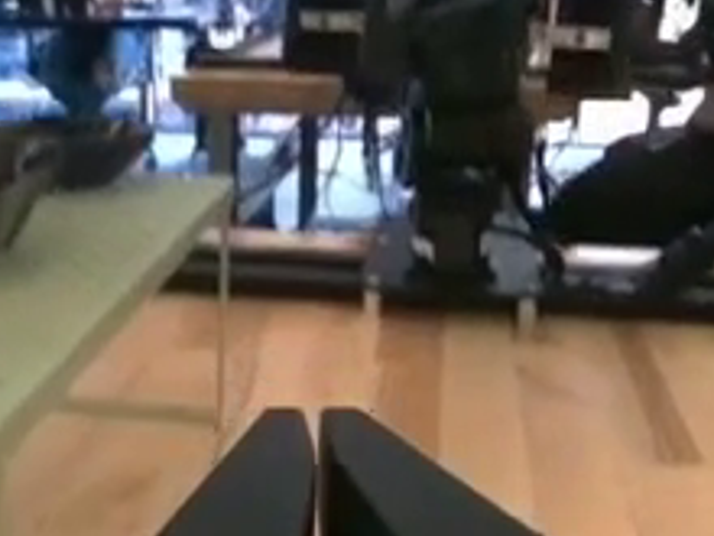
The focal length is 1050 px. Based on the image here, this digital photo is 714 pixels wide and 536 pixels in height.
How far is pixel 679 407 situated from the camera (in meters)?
0.623

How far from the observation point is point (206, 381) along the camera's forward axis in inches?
24.73

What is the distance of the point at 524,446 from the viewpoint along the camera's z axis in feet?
1.847

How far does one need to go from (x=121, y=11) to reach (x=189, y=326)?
3586 millimetres

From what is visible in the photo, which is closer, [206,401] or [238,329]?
[206,401]

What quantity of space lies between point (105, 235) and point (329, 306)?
342 millimetres

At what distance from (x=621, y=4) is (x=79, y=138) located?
0.287m

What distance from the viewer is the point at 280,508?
8.0 centimetres

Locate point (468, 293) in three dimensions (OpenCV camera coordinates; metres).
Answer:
(0.075, 0.018, 0.749)

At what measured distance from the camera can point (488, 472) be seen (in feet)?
1.761

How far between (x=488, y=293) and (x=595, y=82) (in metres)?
0.210

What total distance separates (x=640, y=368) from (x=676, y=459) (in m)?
0.121

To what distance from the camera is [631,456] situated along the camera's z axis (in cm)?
56.1

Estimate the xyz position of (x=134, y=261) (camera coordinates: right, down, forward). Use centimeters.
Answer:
(-8.7, -0.2, 39.9)

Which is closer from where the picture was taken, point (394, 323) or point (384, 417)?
point (384, 417)

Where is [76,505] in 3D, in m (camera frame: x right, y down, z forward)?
(-0.133, 0.112, 0.481)

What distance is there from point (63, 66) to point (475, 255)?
356.4 centimetres

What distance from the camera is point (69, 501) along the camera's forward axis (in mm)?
484

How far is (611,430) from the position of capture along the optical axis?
0.590 m

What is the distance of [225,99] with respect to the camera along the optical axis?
599 mm

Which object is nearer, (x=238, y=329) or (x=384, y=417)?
(x=384, y=417)
